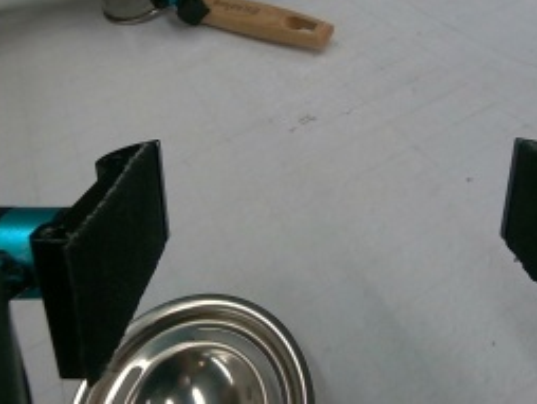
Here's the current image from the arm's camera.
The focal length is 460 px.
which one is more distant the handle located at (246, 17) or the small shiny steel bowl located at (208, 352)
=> The handle is farther.
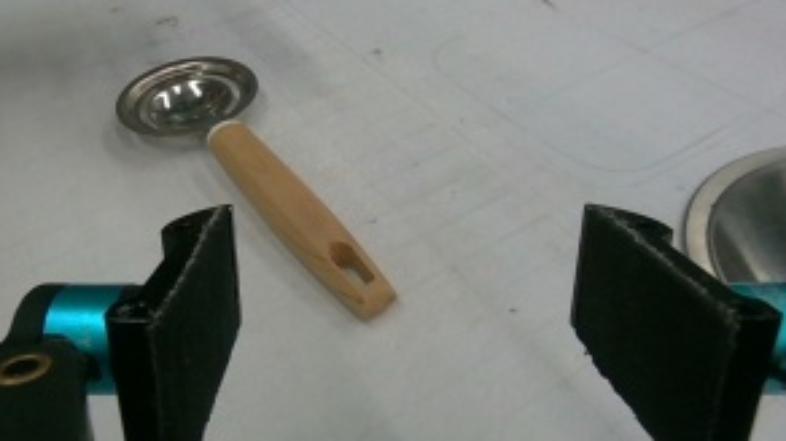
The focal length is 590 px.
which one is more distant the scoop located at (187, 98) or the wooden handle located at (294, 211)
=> The scoop is farther.
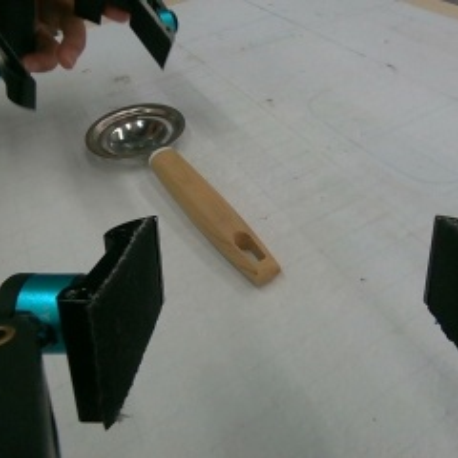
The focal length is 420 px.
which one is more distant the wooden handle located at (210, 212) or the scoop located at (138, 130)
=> The scoop is farther.
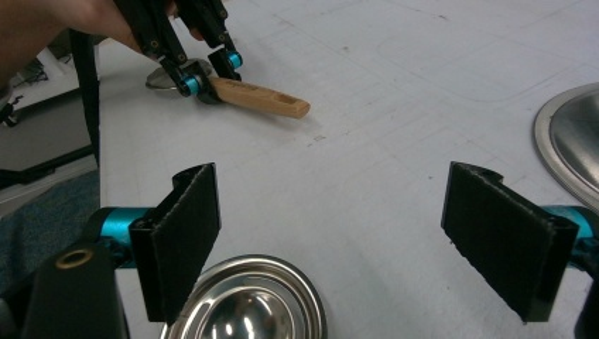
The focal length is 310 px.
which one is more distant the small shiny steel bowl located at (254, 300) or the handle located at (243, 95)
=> The handle is farther.
